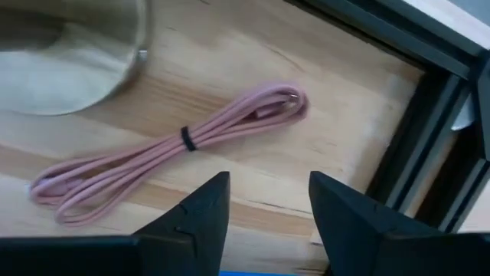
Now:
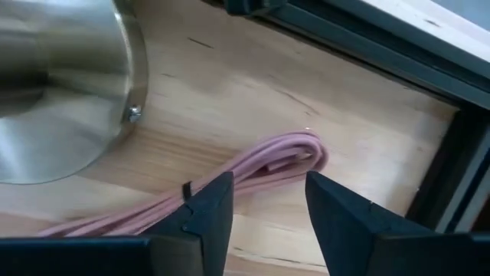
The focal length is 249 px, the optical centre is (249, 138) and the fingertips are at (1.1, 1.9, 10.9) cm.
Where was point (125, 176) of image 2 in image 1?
[127, 120]
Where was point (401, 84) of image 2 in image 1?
[376, 47]
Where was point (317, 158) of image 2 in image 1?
[299, 106]
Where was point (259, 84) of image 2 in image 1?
[251, 41]
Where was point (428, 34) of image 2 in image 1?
out of view
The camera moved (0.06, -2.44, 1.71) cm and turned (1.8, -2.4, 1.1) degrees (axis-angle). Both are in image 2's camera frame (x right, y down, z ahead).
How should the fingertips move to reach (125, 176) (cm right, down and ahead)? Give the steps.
Match in image 1: (127, 120)
Lens distortion: small
Without the rotation = (127, 120) rotated by (-1.8, 2.4, -1.1) degrees = (140, 130)
Shift in y = 130 − 176 = -46 px
Pixels from centre = 130 − 138 = -8 px
Depth = (focal length × move down − pixels from centre × move ahead) / shift = (249 × (-2.44) − (-8) × 1.71) / (-46) = (-607.56 − (-13.68)) / (-46) = -593.88 / (-46) = 12.9 cm
Right of the camera = (x − centre x) × depth / focal length = (125 − 249) × 12.9 / 249 = -6.4 cm
Down from the camera = (y − centre y) × depth / focal length = (176 − 138) × 12.9 / 249 = 2.0 cm
From the fingertips = (right, down, depth) − fingertips = (-6.4, 2.0, 12.9) − (1.1, 1.9, 10.9) = (-7.5, 0.1, 2.0) cm
Between the fingers? no
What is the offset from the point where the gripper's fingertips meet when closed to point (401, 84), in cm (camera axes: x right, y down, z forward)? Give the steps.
Match in image 1: (376, 47)
Lens distortion: small
Without the rotation = (376, 47) rotated by (-1.8, 2.4, -1.1) degrees = (386, 51)
Shift in y = 51 − 84 = -33 px
Pixels from centre = 51 − 138 = -87 px
Depth = (focal length × move down − pixels from centre × move ahead) / shift = (249 × (-2.44) − (-87) × 1.71) / (-33) = (-607.56 − (-148.77)) / (-33) = -458.79 / (-33) = 13.9 cm
Right of the camera = (x − centre x) × depth / focal length = (401 − 249) × 13.9 / 249 = 8.5 cm
Down from the camera = (y − centre y) × depth / focal length = (84 − 138) × 13.9 / 249 = -3.0 cm
From the fingertips = (right, down, depth) − fingertips = (8.5, -3.0, 13.9) − (1.1, 1.9, 10.9) = (7.4, -4.9, 3.0) cm
Between the fingers? no
